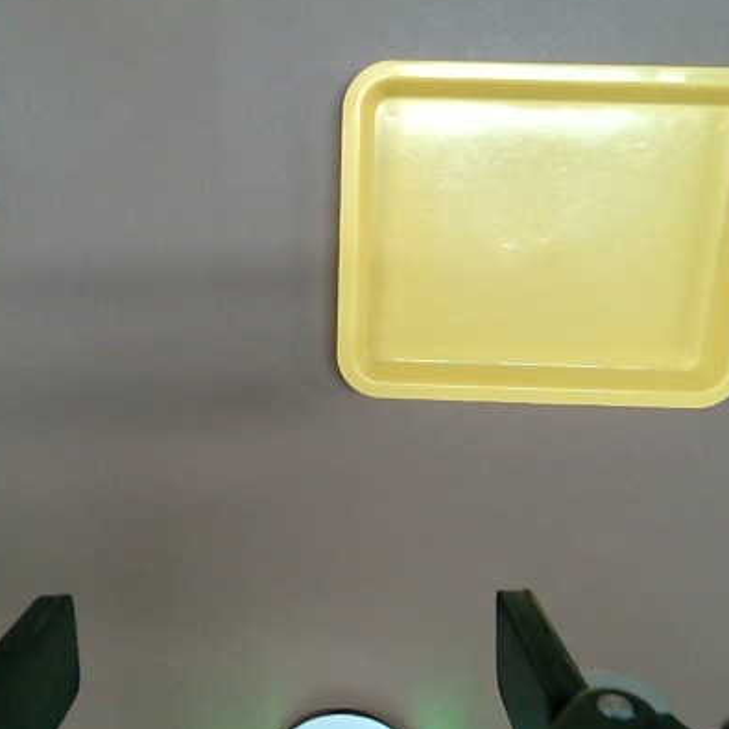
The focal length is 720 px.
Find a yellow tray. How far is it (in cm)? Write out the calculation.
Pixel: (554, 229)
Opposite edges: (559, 401), (567, 67)
Apparent span = sqrt((567 - 559)^2 + (401 - 67)^2) = 334 px
Real span: about 25.9 cm
Depth = focal length * real span / apparent span = 720 * 25.9 / 334 = 55.8 cm
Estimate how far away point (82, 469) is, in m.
0.65
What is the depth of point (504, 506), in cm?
63.9
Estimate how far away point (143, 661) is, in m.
0.70
